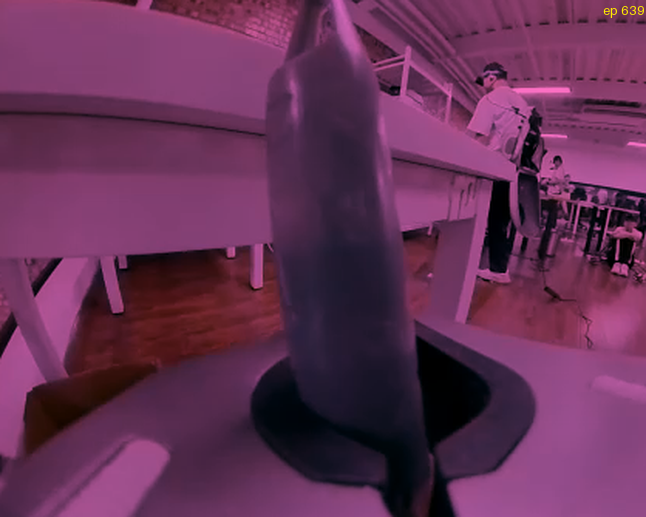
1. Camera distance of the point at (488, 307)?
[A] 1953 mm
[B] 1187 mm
B
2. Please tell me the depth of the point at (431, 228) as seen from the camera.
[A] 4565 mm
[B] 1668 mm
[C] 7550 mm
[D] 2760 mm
D
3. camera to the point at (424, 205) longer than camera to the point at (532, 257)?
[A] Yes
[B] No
B
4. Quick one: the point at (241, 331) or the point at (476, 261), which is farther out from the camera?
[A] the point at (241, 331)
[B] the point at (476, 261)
A
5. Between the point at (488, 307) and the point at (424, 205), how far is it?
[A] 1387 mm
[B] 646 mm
A
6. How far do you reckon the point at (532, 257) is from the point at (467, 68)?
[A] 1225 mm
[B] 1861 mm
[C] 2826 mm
C
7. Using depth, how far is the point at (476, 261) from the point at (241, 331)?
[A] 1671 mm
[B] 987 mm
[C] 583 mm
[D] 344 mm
B
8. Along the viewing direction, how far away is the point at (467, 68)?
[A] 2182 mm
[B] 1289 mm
A
